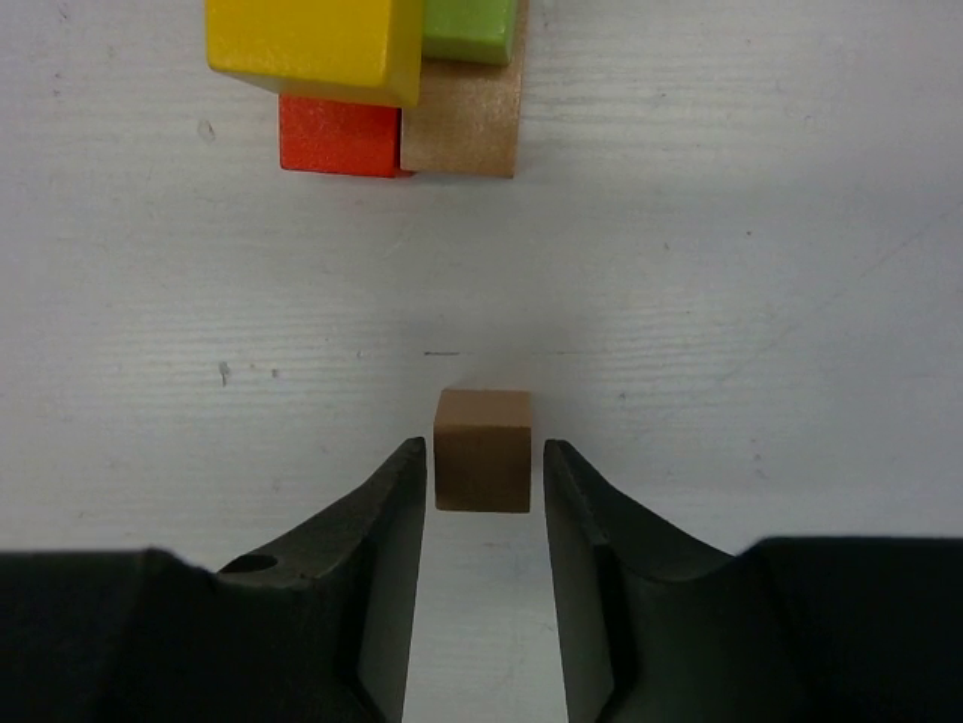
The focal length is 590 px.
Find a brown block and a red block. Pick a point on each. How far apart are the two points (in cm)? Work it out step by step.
Brown block: at (483, 428), depth ≈ 14.3 cm
Red block: at (328, 136), depth ≈ 12.4 cm
Offset across the image ≈ 7.1 cm
Depth offset = 14.3 - 12.4 = 1.9 cm
Total distance = √(offset across the image² + depth offset²) = √(7.1² + 1.9²) = 7.3 cm
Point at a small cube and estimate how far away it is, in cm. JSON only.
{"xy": [352, 51], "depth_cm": 7.8}
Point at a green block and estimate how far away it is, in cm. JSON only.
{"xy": [473, 30], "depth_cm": 9.7}
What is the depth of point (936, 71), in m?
0.136
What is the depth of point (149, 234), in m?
0.158
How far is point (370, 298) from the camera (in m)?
0.160
